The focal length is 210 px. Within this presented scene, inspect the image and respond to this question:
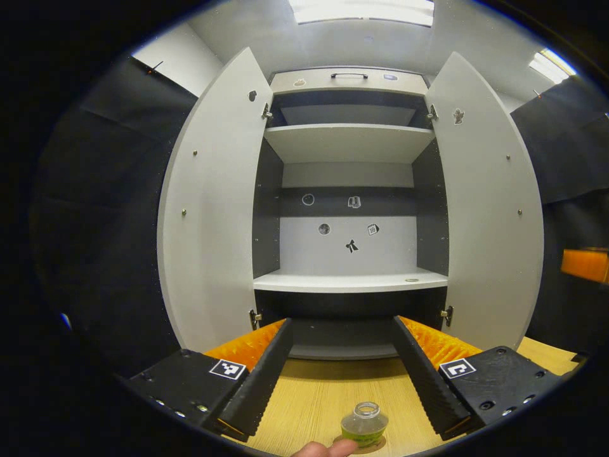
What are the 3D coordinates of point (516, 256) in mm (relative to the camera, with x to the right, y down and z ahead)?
(285, 43, 160)

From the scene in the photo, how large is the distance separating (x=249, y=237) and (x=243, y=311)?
7.02 inches

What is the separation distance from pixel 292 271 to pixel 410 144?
605 millimetres

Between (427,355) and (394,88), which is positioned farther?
(394,88)

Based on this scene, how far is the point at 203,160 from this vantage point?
0.259 meters

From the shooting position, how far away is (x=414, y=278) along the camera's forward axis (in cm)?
43.1

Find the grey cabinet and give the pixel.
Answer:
[350, 281]

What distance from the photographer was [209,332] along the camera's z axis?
0.244 metres

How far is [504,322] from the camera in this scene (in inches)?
6.12

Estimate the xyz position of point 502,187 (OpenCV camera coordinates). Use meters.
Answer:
(0.289, -0.074, 0.187)

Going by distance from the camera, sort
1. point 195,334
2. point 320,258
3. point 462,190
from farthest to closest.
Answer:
point 320,258
point 462,190
point 195,334

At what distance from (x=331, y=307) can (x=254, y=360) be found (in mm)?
600

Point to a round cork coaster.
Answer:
[377,444]

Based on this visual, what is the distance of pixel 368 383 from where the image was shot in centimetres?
37.7

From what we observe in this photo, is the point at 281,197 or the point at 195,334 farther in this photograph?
the point at 281,197

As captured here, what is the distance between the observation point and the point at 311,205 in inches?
26.94

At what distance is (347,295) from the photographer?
63.0 centimetres

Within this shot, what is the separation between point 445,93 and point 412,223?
19.53 inches

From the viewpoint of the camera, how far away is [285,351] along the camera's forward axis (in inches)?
4.80
